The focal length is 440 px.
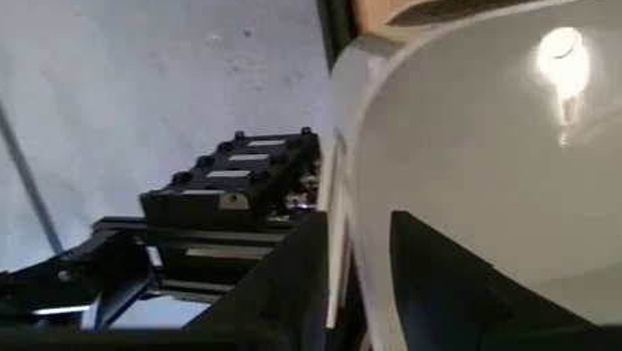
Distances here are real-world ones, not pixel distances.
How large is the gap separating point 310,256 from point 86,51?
1.689 metres

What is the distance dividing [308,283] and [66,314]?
0.325 metres

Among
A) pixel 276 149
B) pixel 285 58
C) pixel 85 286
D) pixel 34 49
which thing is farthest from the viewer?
pixel 34 49

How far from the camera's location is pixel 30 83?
167.2 cm

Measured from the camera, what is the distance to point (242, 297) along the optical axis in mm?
65

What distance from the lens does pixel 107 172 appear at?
5.694 ft

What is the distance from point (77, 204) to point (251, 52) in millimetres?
1103

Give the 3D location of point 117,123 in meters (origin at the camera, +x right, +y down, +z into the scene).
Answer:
(-0.698, -0.190, 1.605)

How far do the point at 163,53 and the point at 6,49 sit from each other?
0.705m

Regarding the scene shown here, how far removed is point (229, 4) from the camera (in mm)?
1262

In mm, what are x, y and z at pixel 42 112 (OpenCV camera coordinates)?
(-1037, -245, 1714)

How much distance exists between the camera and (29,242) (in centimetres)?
211.7

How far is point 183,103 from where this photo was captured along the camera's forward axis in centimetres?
146.7

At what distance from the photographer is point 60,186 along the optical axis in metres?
1.866

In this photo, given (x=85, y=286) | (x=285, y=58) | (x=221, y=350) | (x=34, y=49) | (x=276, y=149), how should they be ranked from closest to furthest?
(x=221, y=350), (x=85, y=286), (x=276, y=149), (x=285, y=58), (x=34, y=49)

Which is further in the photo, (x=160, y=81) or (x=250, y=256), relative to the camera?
(x=160, y=81)

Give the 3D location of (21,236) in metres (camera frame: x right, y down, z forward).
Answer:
(-1.369, 0.287, 2.122)

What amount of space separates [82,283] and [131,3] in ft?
4.111

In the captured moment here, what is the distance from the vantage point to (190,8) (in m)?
1.311

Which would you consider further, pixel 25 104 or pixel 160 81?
pixel 25 104

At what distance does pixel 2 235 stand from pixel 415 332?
259.0cm

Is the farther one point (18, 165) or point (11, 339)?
point (18, 165)

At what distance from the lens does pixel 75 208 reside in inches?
74.51
